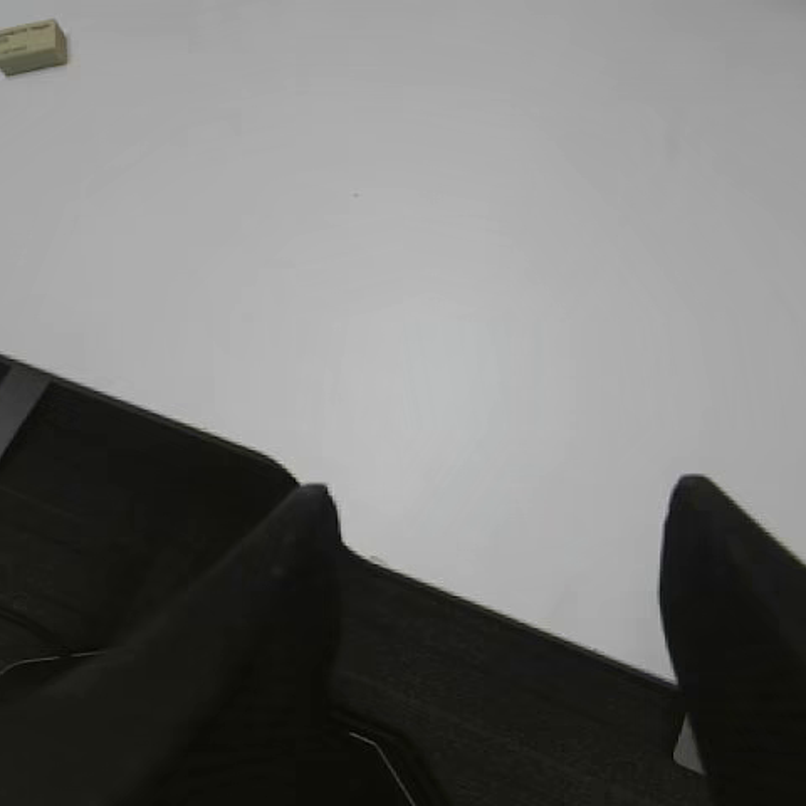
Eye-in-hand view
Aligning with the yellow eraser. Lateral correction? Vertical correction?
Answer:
227 millimeters to the left; 50 millimeters up
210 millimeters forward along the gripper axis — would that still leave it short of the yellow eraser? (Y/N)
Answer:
Y
